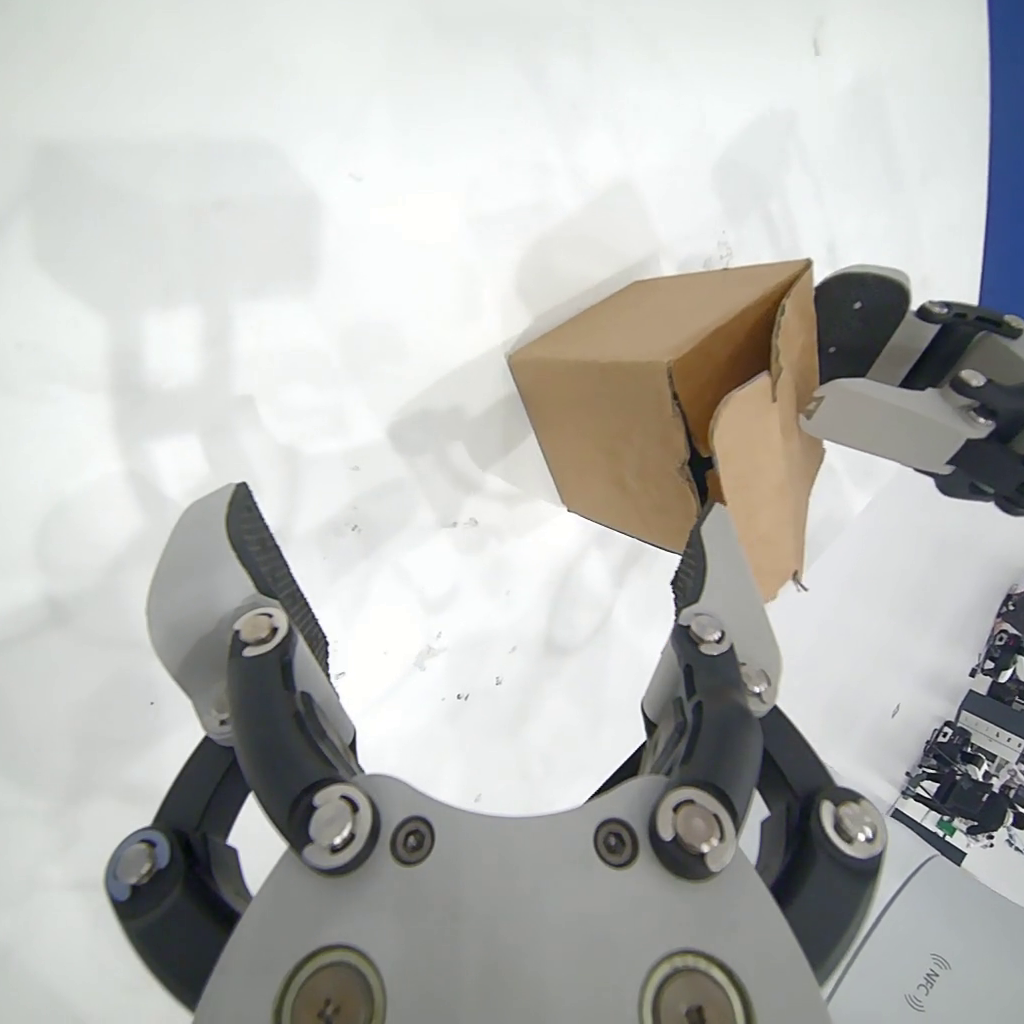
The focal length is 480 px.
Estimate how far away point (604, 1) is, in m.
0.17
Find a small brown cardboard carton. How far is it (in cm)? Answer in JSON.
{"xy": [608, 398], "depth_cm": 16.0}
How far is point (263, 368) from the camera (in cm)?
14.9
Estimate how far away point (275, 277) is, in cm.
14.4
